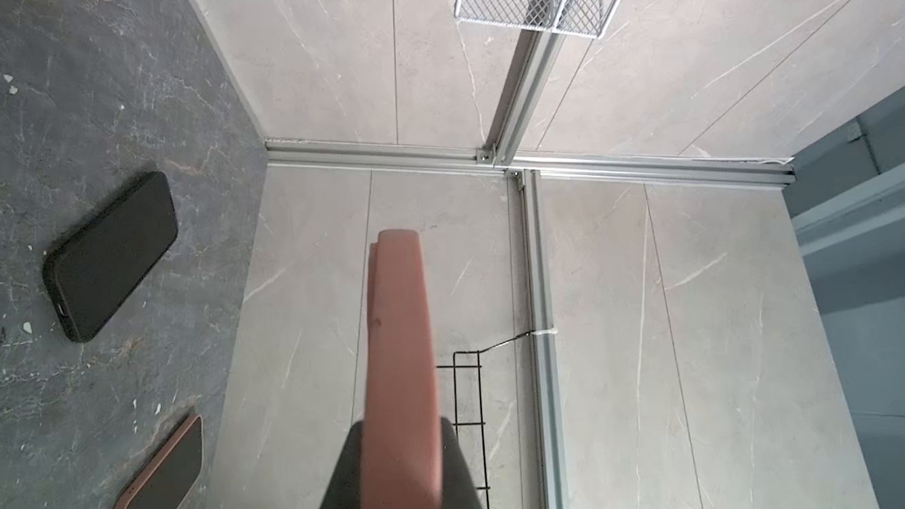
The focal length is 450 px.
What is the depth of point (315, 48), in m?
0.615
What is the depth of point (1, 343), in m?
0.283
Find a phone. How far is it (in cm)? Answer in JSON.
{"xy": [94, 269], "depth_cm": 35.5}
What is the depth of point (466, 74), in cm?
64.9
